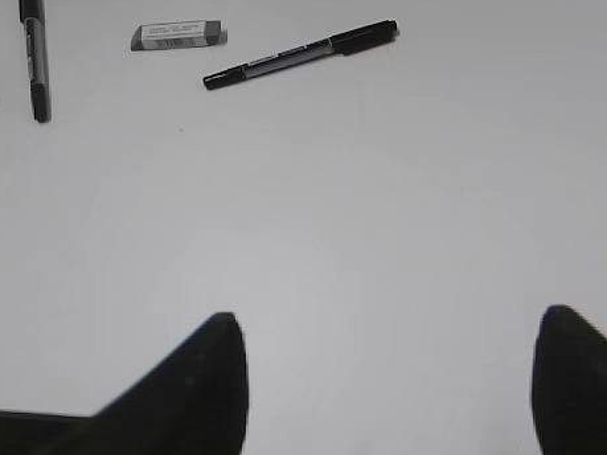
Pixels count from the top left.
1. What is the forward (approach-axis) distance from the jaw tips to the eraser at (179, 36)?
36.8 cm
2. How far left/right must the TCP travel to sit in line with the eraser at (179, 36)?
left by 14.0 cm
